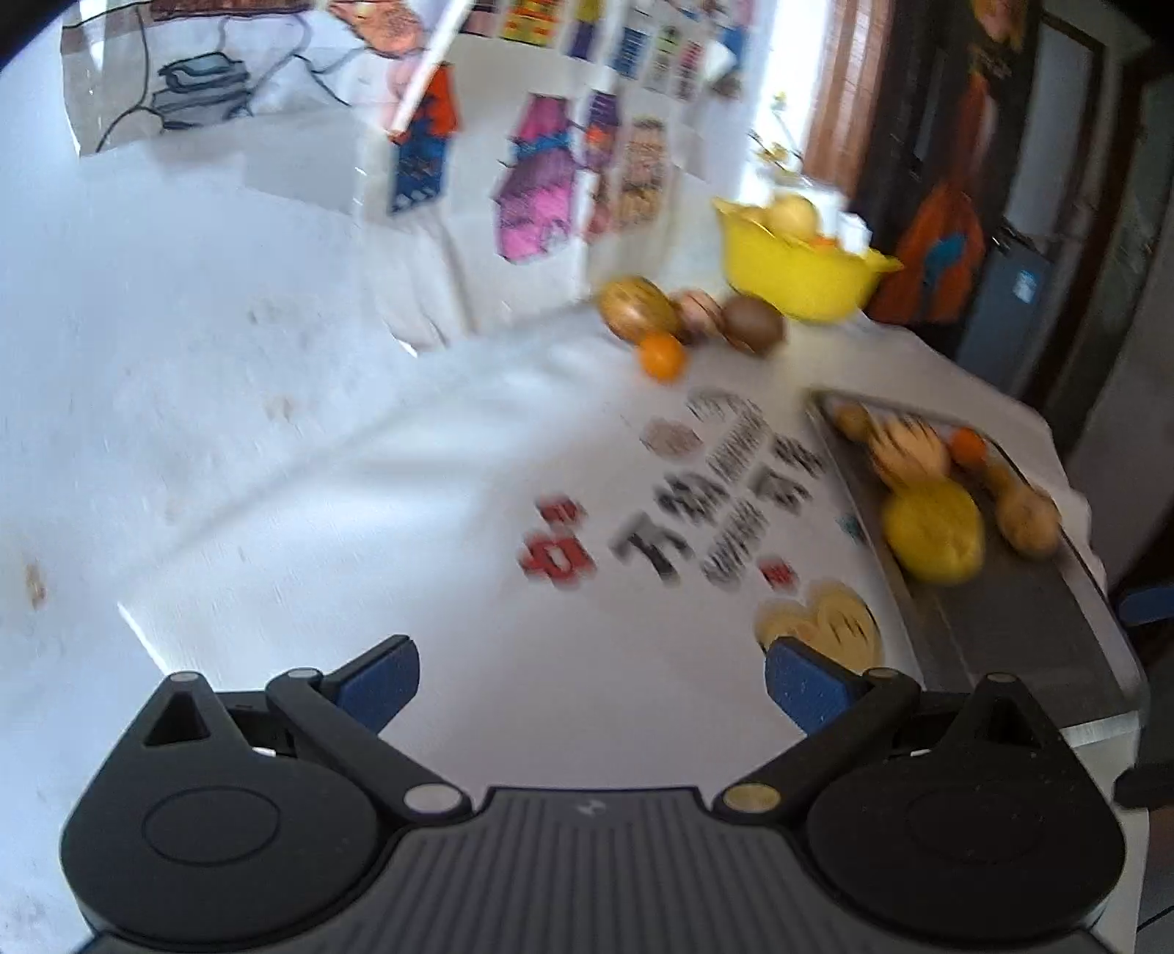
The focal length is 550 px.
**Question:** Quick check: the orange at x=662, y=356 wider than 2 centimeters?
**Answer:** yes

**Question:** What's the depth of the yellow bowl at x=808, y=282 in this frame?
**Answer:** Approximately 48.7 centimeters.

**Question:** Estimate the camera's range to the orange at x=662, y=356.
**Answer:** It's about 36.5 centimeters away.

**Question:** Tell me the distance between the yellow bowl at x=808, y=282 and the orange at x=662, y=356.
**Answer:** About 24.4 centimeters apart.

